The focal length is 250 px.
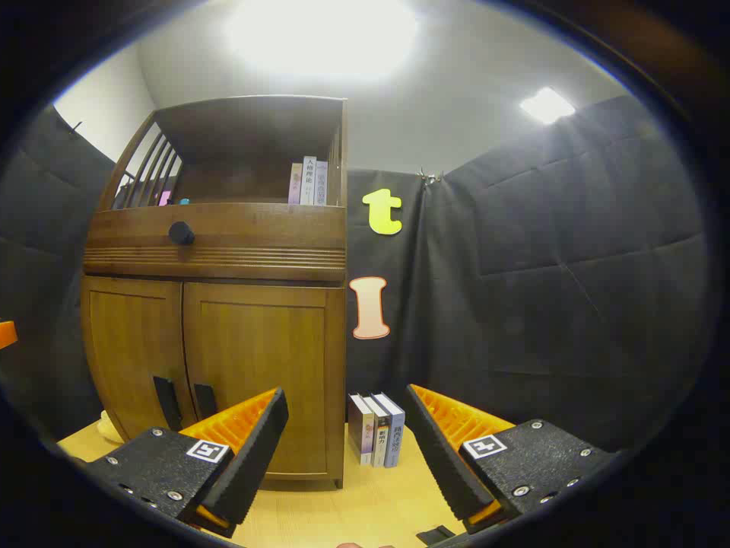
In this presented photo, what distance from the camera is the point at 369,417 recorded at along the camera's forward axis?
53.1 centimetres

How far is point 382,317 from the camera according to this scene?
1128 millimetres

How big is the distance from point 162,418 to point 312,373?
355 mm

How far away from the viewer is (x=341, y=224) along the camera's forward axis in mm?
411

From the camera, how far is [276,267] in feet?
1.21

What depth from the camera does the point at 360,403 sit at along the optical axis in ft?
1.99

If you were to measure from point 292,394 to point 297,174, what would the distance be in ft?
2.02

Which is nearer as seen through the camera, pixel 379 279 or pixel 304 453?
pixel 304 453

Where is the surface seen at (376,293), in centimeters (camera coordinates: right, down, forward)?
(5.6, 10.3, 113.8)

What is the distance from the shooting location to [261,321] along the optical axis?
1.168 feet

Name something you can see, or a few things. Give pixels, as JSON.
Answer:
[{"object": "table", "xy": [342, 502]}]

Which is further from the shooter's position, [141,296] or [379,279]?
[379,279]

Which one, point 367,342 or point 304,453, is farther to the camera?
point 367,342

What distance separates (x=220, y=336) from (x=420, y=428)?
0.35 m

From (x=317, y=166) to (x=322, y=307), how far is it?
480 mm

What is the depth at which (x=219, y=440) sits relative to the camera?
0.07m

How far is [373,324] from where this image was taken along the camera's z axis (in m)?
1.12

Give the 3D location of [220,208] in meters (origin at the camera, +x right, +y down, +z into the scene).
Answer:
(-0.247, -0.132, 0.353)
